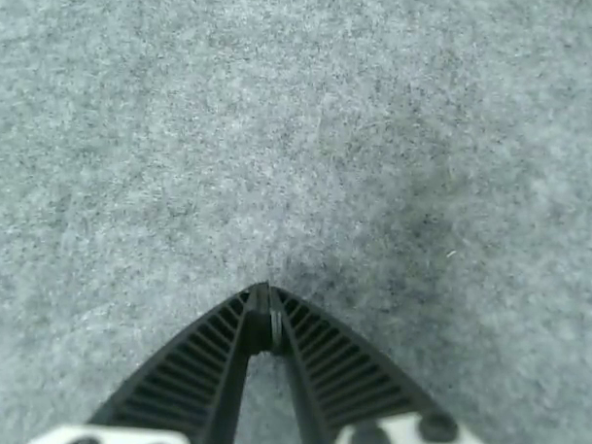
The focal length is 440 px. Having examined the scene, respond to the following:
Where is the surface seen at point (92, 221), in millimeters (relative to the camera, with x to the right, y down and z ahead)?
(-76, 0, 165)

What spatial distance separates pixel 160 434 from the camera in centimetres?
7.3

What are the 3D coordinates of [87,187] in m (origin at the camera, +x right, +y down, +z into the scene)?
(-0.080, -0.013, 0.168)

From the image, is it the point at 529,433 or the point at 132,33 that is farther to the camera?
the point at 132,33

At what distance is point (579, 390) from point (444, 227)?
0.073 metres

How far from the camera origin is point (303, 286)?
16.1cm

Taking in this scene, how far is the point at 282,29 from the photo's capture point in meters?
0.195

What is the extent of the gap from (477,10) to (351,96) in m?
0.078

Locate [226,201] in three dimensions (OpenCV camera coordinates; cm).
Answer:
(-2.7, -0.8, 16.9)

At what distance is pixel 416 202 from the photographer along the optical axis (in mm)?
173

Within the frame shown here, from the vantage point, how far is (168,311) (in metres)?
0.156

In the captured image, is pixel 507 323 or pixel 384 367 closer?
pixel 384 367

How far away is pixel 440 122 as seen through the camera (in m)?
0.184

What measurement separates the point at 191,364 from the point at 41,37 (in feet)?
0.549

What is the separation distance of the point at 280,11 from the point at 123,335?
15.1cm

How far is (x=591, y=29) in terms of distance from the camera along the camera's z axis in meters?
0.205

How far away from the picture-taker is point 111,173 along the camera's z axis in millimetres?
171

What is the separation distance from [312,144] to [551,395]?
0.415 ft

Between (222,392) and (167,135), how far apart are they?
0.120 metres

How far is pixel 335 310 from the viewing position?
0.522 ft

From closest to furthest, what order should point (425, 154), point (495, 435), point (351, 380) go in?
point (351, 380)
point (495, 435)
point (425, 154)

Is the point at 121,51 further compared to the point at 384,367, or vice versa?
the point at 121,51

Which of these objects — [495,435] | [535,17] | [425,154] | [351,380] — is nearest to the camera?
[351,380]
